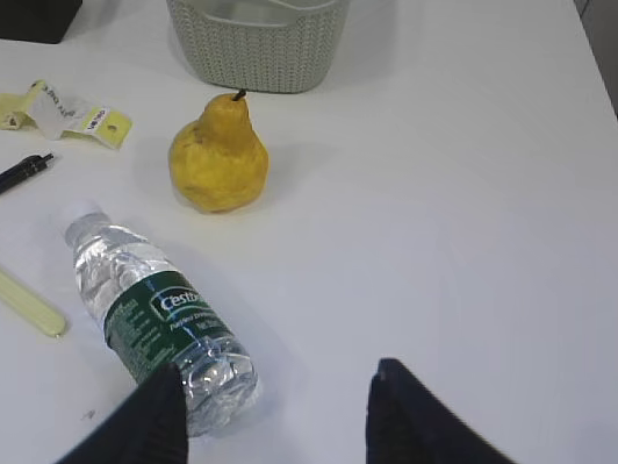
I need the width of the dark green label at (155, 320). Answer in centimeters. approx. 5.8 cm
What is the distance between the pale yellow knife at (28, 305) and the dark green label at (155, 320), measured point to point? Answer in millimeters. approx. 115 mm
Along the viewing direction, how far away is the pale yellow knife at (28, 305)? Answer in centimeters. approx. 38.2 cm
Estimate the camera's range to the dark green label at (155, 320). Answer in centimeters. approx. 32.0 cm
